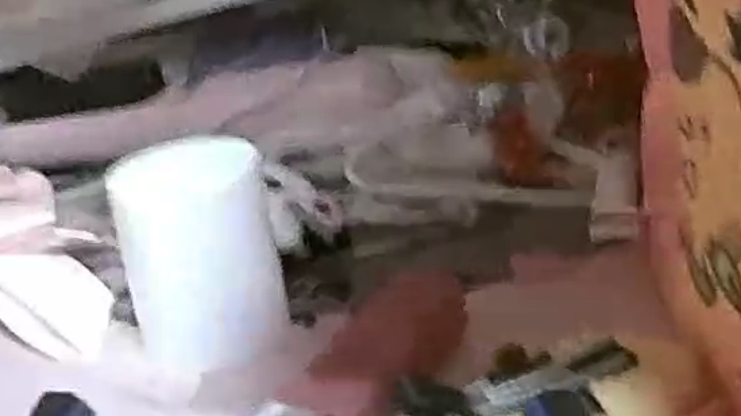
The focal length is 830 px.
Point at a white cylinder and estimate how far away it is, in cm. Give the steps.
Position in the image: (201, 264)
Edges: (126, 271), (273, 239)
Size in pixels = sqrt((273 - 126)^2 + (271 - 239)^2) = 150 px
True size ≈ 3.8 cm
Depth = focal length * true size / size in pixels = 830 * 3.8 / 150 = 21.0 cm
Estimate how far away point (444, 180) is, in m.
0.304
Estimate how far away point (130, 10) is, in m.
0.394
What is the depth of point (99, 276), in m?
0.275
